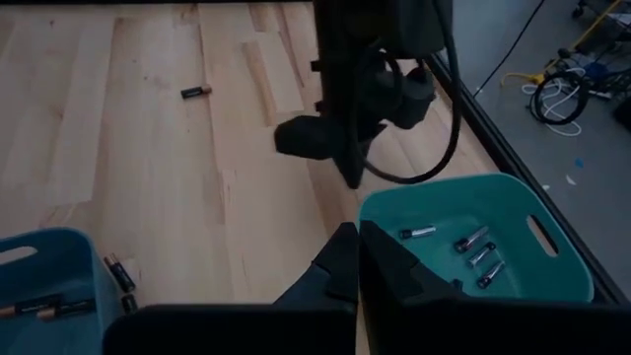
measured depth of the spot at pixel 96,48 (centimetres): 49.1
depth at the spot at pixel 103,193 (centimetres): 36.0
depth of the spot at pixel 318,67 (centimetres): 30.9
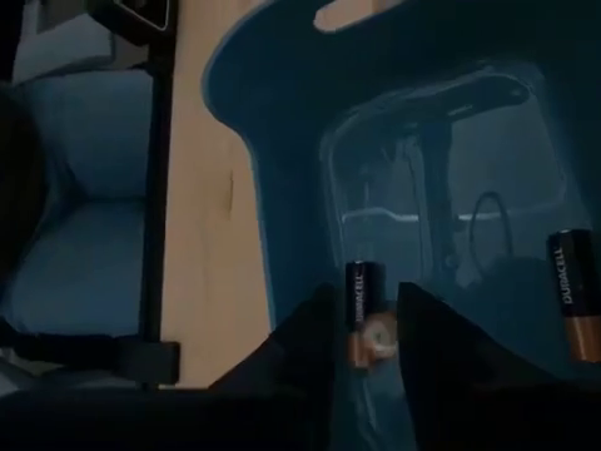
measured depth of the spot at pixel 328,321 (centimetres): 8.2
depth at the spot at pixel 144,35 (centimetres): 28.1
depth of the spot at pixel 471,65 (centimetres): 18.6
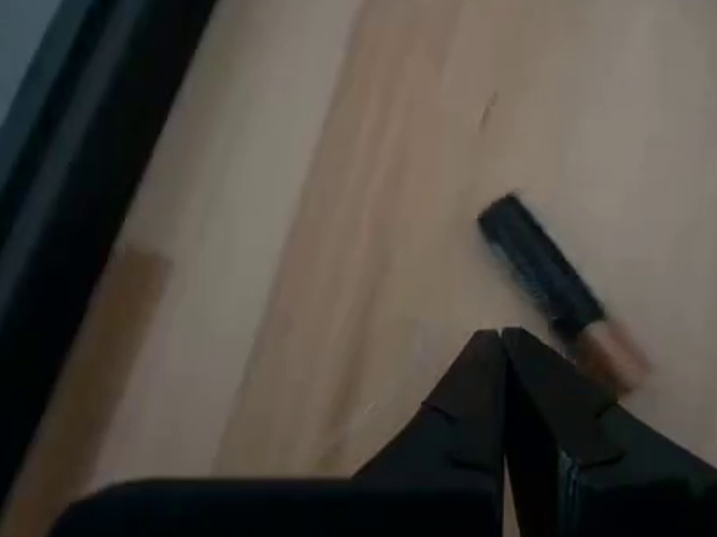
measured depth of the spot at pixel 663,462 (centimetres): 5.6
depth at the spot at pixel 258,423 (centimetres): 11.9
depth of the spot at pixel 263,259 (centimetres): 12.7
